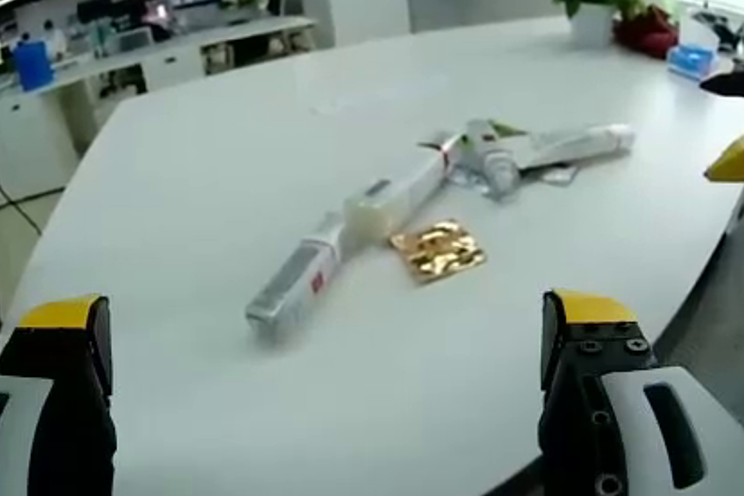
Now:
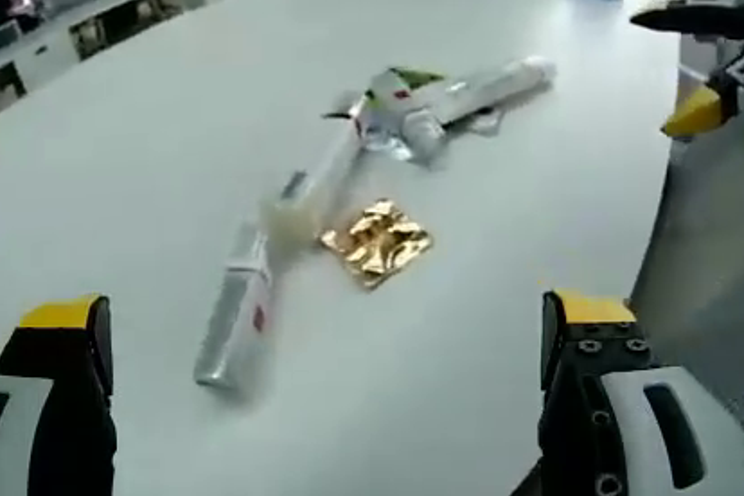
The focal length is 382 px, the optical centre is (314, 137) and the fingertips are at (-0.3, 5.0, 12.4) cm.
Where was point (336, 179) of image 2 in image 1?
[417, 196]
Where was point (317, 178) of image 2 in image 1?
[399, 190]
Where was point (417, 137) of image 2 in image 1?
[495, 174]
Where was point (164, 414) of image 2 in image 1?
[210, 341]
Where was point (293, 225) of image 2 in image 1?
[369, 221]
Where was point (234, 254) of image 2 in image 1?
[312, 231]
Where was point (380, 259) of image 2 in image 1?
[437, 264]
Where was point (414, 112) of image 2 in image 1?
[495, 152]
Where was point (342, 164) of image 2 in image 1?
[425, 186]
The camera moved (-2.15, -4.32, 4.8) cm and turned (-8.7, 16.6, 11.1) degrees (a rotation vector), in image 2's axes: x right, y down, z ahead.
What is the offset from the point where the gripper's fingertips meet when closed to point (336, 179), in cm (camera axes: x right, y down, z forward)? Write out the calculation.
Match in image 1: (417, 196)
Lens distortion: small
Corrected for the turn = (417, 196) rotated by (8.7, -16.6, -11.1) degrees = (307, 127)
Shift in y = 127 - 179 = -52 px
Pixels from centre = 127 - 137 = -10 px
Depth = (focal length * move down - pixels from centre * move ahead) / shift = (382 * (-4.32) - (-10) * 4.8) / (-52) = (-1650.24 - (-48)) / (-52) = -1602.24 / (-52) = 30.8 cm
Right of the camera = (x - centre x) * depth / focal length = (336 - 314) * 30.8 / 382 = 1.8 cm
Down from the camera = (y - centre y) * depth / focal length = (179 - 137) * 30.8 / 382 = 3.4 cm
Offset = (right, down, depth) - fingertips = (1.8, 3.4, 30.8) - (-0.3, 5.0, 12.4) = (2.1, -1.6, 18.4) cm
Would the fingertips close on that exact spot? no
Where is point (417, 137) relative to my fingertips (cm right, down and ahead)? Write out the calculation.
Match in image 1: (495, 174)
Lens distortion: too large to triangulate
Depth by eye ≈ 33.5 cm
Right of the camera ≈ 9.3 cm
Down from the camera ≈ 0.0 cm
Offset = (right, down, depth) - fingertips = (9.3, 0.0, 33.5) - (-0.3, 5.0, 12.4) = (9.6, -5.0, 21.1) cm
Would the fingertips close on that exact spot? no
